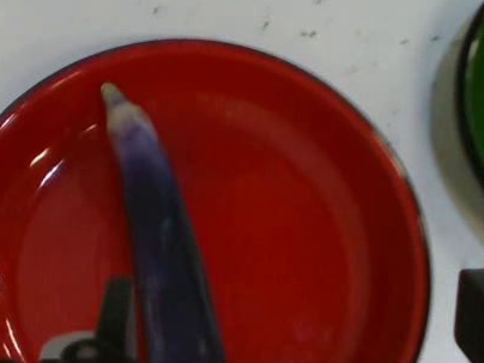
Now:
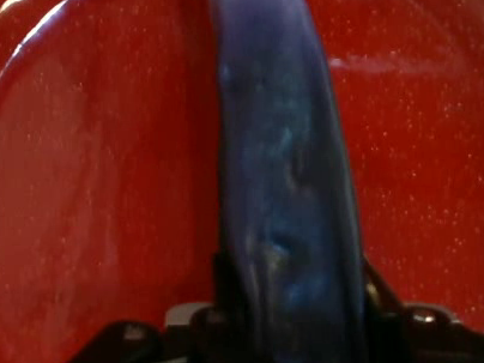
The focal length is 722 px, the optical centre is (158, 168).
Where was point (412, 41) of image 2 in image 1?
[252, 171]
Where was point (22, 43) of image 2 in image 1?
[43, 181]
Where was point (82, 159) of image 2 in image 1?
[74, 242]
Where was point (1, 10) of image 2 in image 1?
[32, 163]
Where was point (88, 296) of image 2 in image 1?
[77, 315]
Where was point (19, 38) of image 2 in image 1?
[42, 178]
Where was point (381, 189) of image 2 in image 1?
[236, 251]
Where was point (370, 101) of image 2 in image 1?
[230, 203]
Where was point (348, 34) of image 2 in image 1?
[218, 168]
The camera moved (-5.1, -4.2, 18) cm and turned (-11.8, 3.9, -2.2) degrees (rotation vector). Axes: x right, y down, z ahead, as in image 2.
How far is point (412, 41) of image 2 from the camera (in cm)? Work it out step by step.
Match in image 1: (252, 171)
Lens distortion: small
Corrected for the turn = (252, 171) rotated by (11.8, -3.9, 2.2) degrees = (206, 24)
Parallax in x = 206 − 412 = -206 px
Pixels from centre = 206 − 158 = 48 px
Depth = (focal length × move right − pixels from centre × move ahead) / parallax = (722 × (-5.1) − 48 × 18) / (-206) = (-3682.2 − 864) / (-206) = -4546.2 / (-206) = 22.1 cm
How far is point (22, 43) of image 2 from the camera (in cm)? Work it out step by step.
Match in image 1: (43, 181)
Lens distortion: small
Corrected for the turn = (43, 181) rotated by (11.8, -3.9, 2.2) degrees = (-8, 24)
Parallax in x = -8 − 22 = -30 px
Pixels from centre = -8 − 158 = -166 px
Depth = (focal length × move right − pixels from centre × move ahead) / parallax = (722 × (-5.1) − (-166) × 18) / (-30) = (-3682.2 − (-2988)) / (-30) = -694.2 / (-30) = 23.1 cm
